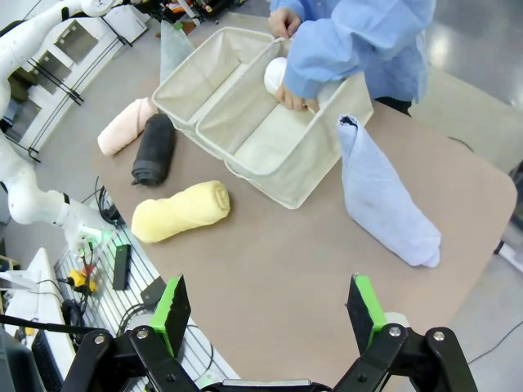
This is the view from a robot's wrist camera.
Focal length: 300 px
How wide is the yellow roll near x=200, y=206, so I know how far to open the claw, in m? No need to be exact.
Probably around 0.08 m.

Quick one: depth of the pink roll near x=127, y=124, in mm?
Roughly 818 mm from the viewpoint.

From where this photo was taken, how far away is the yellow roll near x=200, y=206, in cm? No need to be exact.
It's about 57 cm away.

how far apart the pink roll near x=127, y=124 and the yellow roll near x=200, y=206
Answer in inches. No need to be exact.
Close to 18 in.

